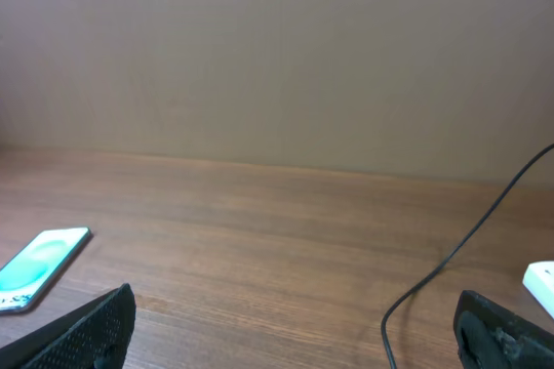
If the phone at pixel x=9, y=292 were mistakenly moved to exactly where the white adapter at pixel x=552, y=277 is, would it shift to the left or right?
right
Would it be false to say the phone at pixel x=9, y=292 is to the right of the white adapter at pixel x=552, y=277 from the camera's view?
yes
